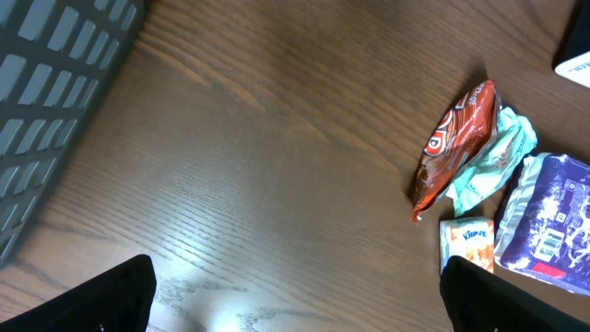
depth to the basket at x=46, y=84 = 18.2 centimetres.
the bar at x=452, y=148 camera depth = 31.8 centimetres.
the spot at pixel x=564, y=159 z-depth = 30.3 centimetres.
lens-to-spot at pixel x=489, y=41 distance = 33.4 centimetres.
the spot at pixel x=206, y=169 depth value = 30.9 centimetres.
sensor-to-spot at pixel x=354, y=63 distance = 31.8 centimetres.
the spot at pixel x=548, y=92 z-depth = 34.9 centimetres.
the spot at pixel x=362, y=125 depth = 32.5 centimetres.
